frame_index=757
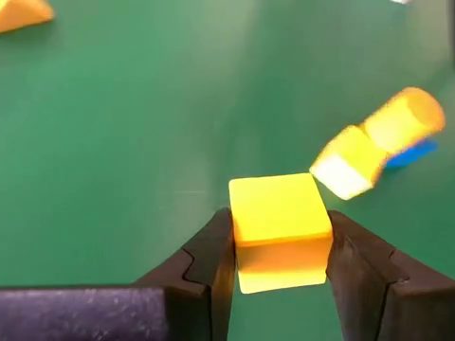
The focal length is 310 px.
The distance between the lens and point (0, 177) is 6.0 inches.
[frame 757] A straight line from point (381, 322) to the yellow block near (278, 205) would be 1.6 inches long.
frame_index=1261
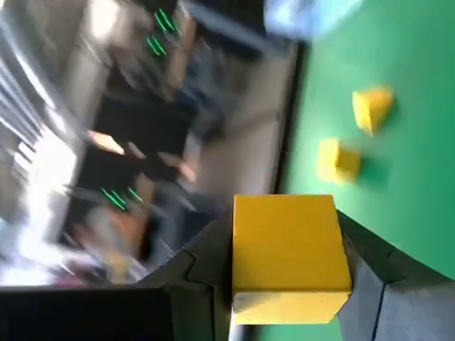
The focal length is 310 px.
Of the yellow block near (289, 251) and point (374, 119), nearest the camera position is the yellow block near (289, 251).
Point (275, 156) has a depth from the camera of 18.0 inches.
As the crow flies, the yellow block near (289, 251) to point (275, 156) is 15.1 inches.
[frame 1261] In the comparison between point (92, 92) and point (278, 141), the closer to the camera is point (278, 141).
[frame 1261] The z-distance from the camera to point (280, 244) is 3.3 inches.
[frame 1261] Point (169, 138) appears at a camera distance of 147.1 inches.
